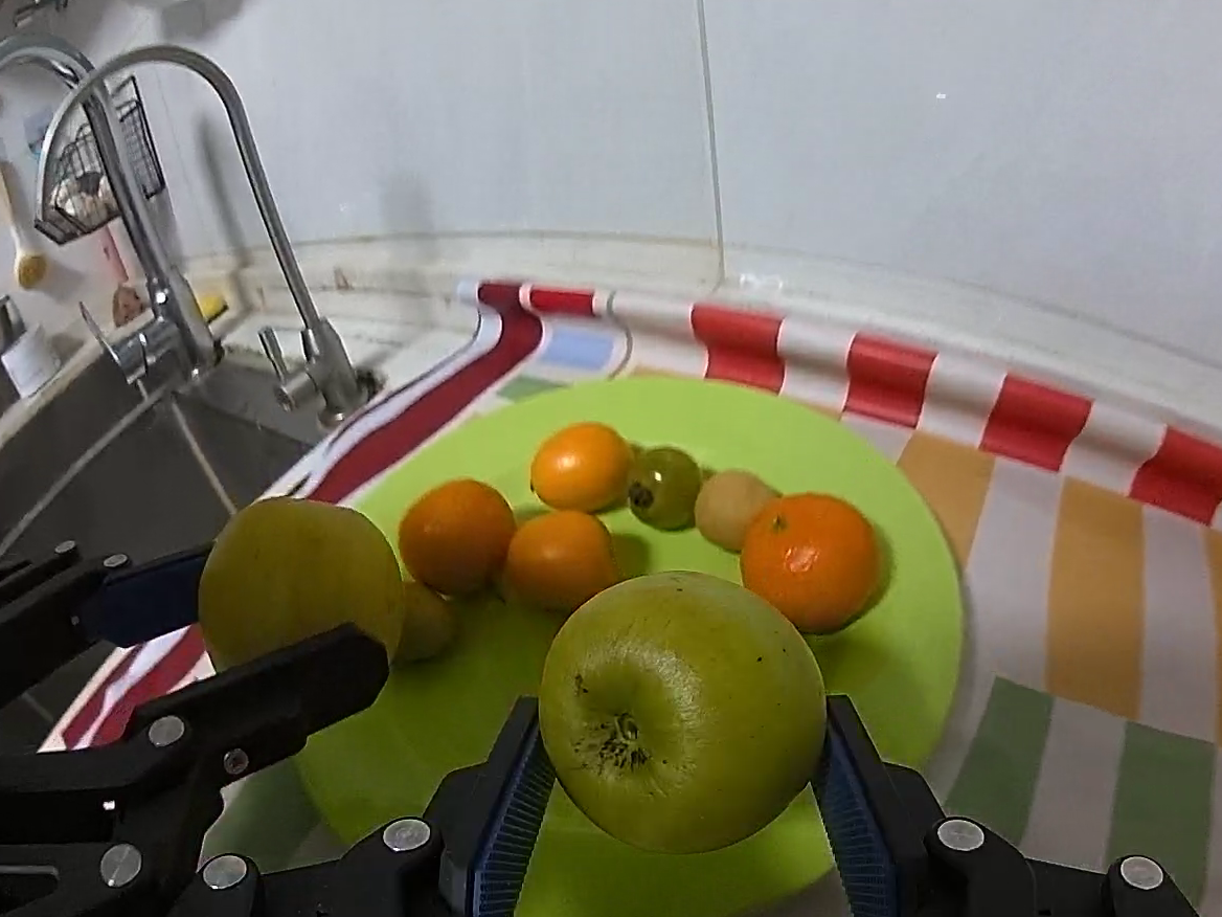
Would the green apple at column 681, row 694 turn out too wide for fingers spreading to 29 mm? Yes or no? Yes
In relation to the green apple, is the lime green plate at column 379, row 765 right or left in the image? left
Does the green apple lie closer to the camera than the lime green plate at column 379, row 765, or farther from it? closer
